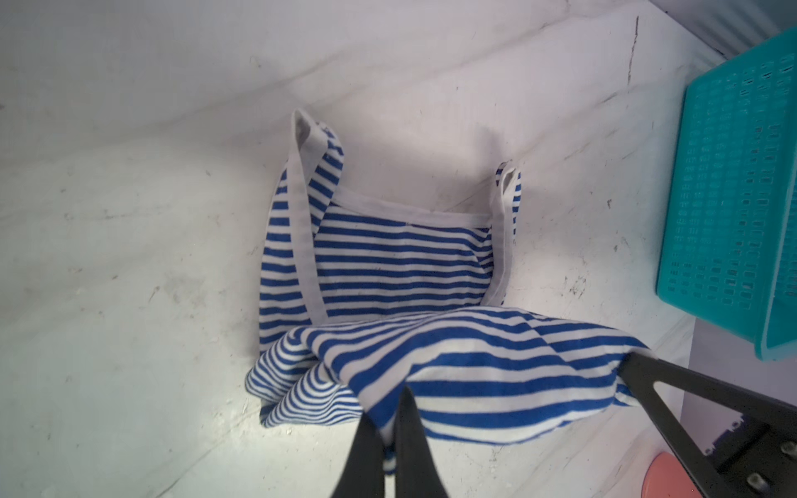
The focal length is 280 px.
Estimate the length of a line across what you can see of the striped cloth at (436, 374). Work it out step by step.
Physical size ≈ 22.1 cm
Endpoints: (247, 376), (617, 374)
Size in the image = √((617 - 247)² + (376 - 374)²) = 370 px
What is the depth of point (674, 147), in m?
0.379
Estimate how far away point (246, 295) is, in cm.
18.3
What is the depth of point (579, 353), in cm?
15.5
